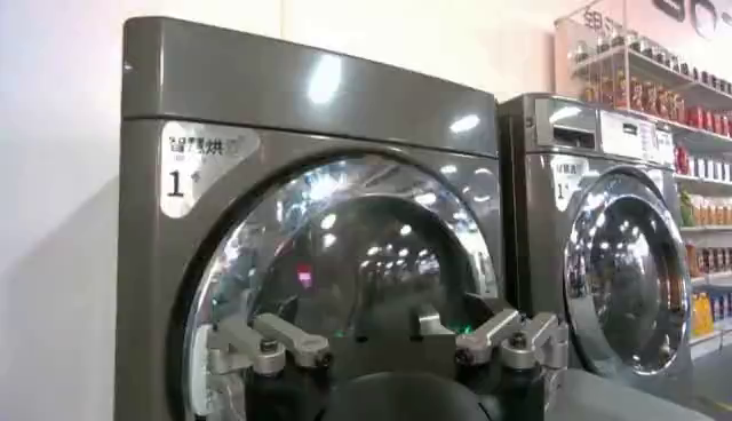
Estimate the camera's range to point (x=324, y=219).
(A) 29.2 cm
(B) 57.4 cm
(B)
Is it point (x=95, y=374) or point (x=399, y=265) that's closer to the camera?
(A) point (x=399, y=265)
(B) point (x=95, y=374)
(A)
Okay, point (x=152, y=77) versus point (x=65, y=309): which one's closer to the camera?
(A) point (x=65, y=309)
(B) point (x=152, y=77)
(B)
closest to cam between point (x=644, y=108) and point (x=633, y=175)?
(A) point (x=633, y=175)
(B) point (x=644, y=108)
(A)
